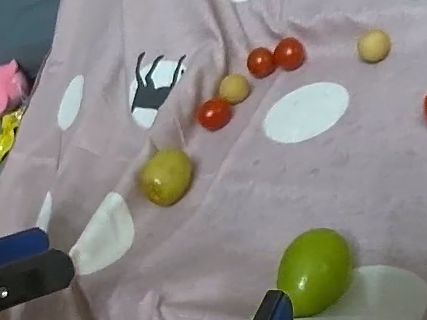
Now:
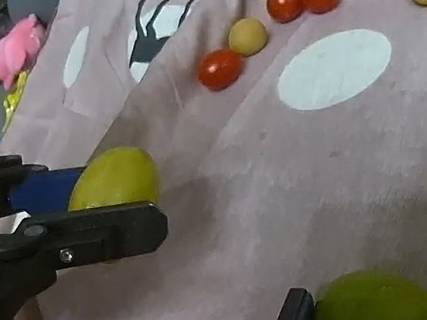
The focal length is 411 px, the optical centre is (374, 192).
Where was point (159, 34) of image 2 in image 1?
[157, 84]
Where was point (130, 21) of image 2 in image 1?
[130, 73]
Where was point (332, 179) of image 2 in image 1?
[313, 187]
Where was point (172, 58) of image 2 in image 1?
[177, 105]
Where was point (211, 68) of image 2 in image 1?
[208, 114]
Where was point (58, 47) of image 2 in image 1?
[49, 93]
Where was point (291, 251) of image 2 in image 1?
[290, 234]
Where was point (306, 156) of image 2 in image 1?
[292, 173]
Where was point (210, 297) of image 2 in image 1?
[235, 268]
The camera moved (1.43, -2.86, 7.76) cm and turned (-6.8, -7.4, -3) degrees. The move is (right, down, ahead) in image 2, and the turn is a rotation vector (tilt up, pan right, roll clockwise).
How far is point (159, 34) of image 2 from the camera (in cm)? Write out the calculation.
In image 1: (157, 84)
Lens distortion: too large to triangulate
Depth by eye: about 27.7 cm
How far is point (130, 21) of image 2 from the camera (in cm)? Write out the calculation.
In image 1: (130, 73)
Lens distortion: too large to triangulate
Depth by eye: about 27.7 cm
